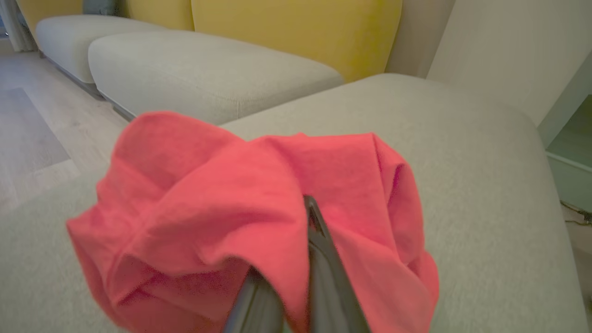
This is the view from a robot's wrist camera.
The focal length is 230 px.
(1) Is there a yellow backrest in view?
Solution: yes
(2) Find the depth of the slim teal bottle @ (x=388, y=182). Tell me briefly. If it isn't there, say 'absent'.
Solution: absent
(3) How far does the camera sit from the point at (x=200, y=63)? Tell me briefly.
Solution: In camera coordinates, the point at (x=200, y=63) has a depth of 28.9 inches.
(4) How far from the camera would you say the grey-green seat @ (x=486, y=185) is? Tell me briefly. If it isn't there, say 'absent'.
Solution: From the viewpoint of this photo, the grey-green seat @ (x=486, y=185) is 11.5 inches away.
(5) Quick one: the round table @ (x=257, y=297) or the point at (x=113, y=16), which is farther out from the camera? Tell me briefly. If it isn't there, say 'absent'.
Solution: absent
